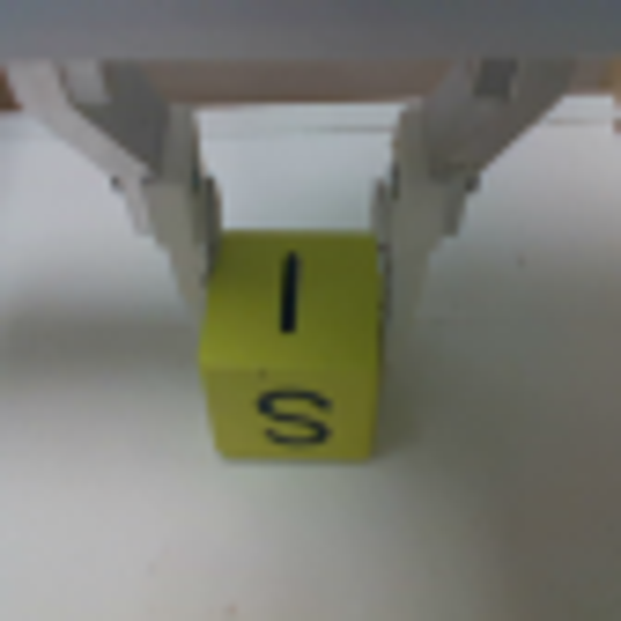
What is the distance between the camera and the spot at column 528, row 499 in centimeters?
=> around 16.3 centimetres
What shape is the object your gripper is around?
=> A cube
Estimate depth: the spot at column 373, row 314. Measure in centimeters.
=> around 16.2 centimetres
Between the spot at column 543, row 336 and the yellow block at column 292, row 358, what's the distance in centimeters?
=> around 6.6 centimetres
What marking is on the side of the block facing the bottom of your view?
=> It has a dark letter S on it.
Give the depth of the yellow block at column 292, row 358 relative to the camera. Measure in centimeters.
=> around 15.7 centimetres
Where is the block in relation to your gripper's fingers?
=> Between the two fingers
